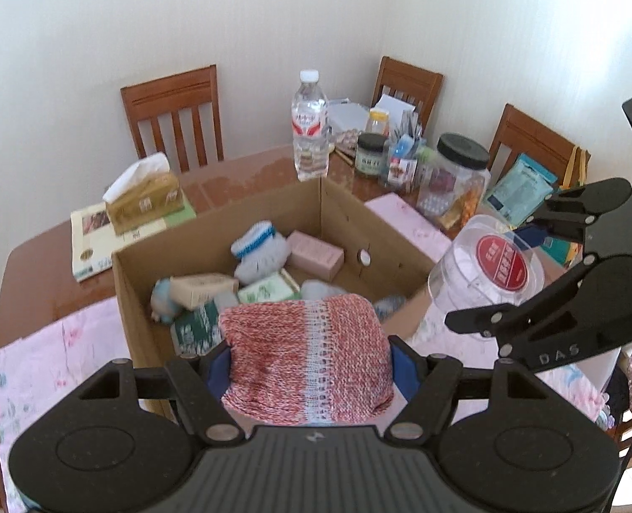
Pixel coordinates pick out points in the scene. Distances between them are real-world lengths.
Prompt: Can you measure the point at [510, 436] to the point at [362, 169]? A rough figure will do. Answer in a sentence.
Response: The distance separating the point at [510, 436] and the point at [362, 169] is roughly 24in.

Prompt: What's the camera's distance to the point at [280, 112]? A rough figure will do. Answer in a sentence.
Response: Seen from the camera, the point at [280, 112] lies at a depth of 52in.

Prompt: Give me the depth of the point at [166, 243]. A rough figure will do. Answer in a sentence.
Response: The depth of the point at [166, 243] is 13in.

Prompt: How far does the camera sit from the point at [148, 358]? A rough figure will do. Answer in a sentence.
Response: The range from the camera to the point at [148, 358] is 10in.

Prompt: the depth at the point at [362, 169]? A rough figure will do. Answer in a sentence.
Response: The camera sees the point at [362, 169] at a depth of 24in.

